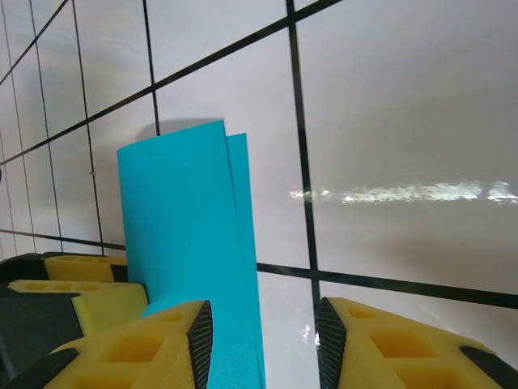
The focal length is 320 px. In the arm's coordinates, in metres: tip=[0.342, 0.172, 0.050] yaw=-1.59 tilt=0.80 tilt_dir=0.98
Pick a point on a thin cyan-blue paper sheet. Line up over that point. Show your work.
Thin cyan-blue paper sheet: at (186, 178)
Where the gripper would land: (332, 281)
Error right in the image ~ -0.081 m
Error up in the image ~ 0.040 m
Image right, in the arm's axes = (cos(yaw), sin(yaw)) = (cos(-1.59), sin(-1.59)) = (-0.019, -1.000)
Image up, in the arm's axes = (-sin(yaw), cos(yaw)) = (1.000, -0.019)
Move = error right * image right + error up * image up = -0.081 * (-0.019, -1.000) + 0.040 * (1.000, -0.019) = (0.042, 0.080) m
Target = tip + move = (0.342, 0.172) + (0.042, 0.080) = (0.384, 0.252) m
Distance to move = sqrt(0.042**2 + 0.080**2) = 0.090 m
Already lined up (within 0.02 m)? 0.090 >= 0.02, so no
